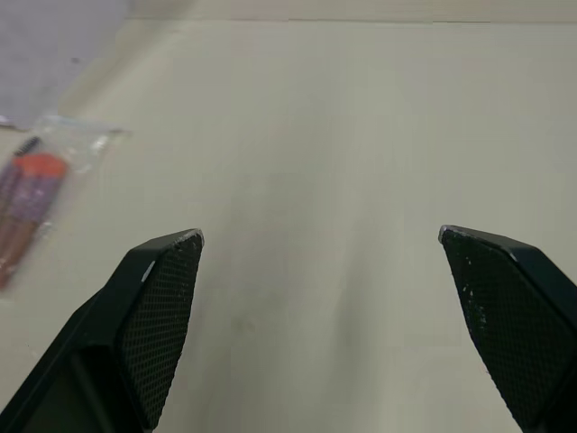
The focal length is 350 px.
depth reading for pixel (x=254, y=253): 8 inches
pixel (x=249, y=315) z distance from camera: 7 inches
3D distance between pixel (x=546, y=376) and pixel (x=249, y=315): 6 inches
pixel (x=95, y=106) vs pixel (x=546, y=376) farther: pixel (x=95, y=106)
